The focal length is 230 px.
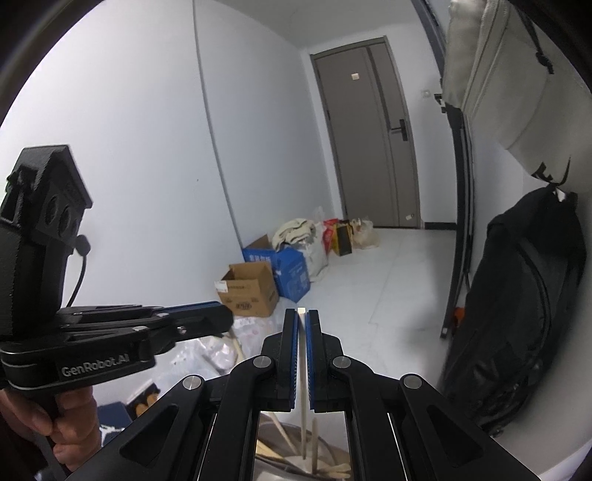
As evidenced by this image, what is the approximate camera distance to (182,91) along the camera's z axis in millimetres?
836

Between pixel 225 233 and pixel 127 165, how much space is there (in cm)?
66.2

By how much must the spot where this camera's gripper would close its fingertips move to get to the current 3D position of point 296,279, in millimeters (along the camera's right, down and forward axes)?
(-34, 93, 1226)

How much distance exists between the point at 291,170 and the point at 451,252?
1.436 metres

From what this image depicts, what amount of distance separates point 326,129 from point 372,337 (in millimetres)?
2004

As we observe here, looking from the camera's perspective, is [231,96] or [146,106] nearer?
[146,106]

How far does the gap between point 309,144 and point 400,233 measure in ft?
3.990

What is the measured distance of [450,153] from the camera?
5.230 ft

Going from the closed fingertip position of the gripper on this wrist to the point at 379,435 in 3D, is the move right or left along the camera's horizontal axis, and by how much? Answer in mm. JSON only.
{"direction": "right", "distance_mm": 20}

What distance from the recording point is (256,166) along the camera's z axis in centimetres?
139.8

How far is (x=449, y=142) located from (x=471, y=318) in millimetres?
1963

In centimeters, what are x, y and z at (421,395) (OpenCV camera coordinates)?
(4.1, 4.7, 5.9)

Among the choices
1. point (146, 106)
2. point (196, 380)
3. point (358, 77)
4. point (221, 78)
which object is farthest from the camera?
point (358, 77)

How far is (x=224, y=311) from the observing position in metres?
0.143

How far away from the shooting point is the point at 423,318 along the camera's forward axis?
1.018 m

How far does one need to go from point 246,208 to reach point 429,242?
1.504 meters

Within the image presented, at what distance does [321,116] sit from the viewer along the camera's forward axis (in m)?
2.021

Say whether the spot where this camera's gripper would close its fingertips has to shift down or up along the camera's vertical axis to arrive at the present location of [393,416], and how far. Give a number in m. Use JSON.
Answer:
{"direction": "down", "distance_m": 0.019}

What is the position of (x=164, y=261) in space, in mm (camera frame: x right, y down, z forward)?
(-629, 17, 906)

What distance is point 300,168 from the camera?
183.9cm

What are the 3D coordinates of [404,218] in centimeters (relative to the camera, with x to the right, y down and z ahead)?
(104.9, -39.7, 214.3)

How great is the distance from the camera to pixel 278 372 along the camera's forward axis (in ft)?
0.249

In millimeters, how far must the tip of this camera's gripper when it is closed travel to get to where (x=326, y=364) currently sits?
50

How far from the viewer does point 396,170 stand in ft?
6.443

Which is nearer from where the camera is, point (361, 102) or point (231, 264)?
point (231, 264)

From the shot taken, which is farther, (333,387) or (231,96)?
(231,96)

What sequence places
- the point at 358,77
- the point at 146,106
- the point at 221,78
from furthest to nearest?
the point at 358,77 → the point at 221,78 → the point at 146,106
